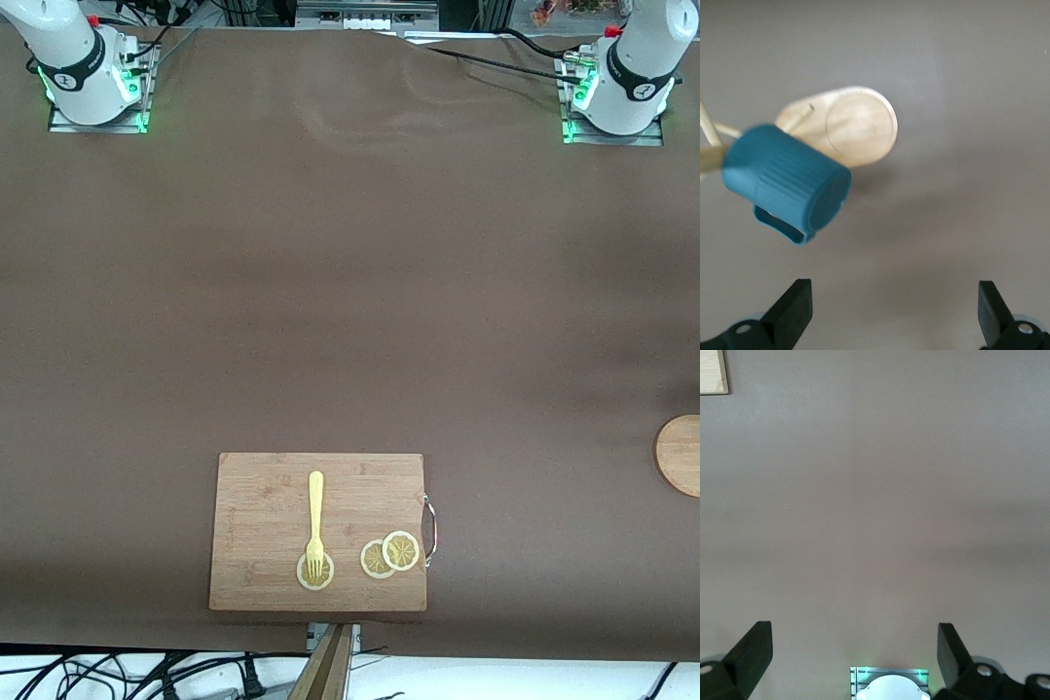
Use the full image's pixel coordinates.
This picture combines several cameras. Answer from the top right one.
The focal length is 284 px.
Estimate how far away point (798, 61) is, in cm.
47.6
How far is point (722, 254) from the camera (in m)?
0.532
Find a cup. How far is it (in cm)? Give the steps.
Position in the image: (780, 183)
Opposite edges: (729, 147), (835, 215)
Size in the image = √((835 - 729)² + (215 - 147)²) = 126 px
Physical size ≈ 11.7 cm
Distance = focal length · physical size / size in the image = 284 · 11.7 / 126 = 26.4 cm
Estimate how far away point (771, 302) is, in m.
0.562
